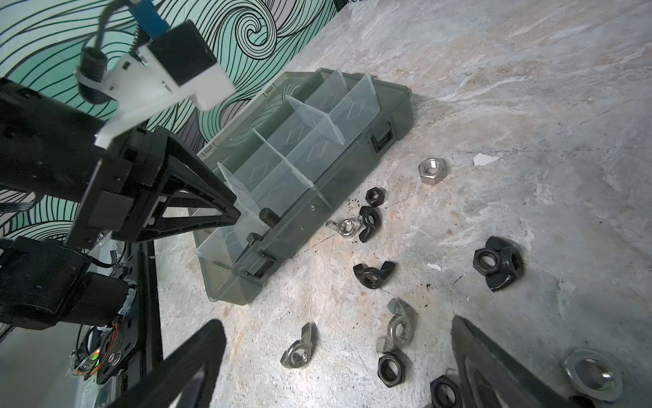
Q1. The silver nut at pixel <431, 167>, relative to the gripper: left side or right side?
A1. right

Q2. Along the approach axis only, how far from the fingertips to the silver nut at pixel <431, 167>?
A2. Approximately 0.169 metres.

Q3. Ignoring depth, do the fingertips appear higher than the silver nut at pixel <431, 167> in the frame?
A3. No.

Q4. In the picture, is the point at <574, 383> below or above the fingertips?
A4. Below.

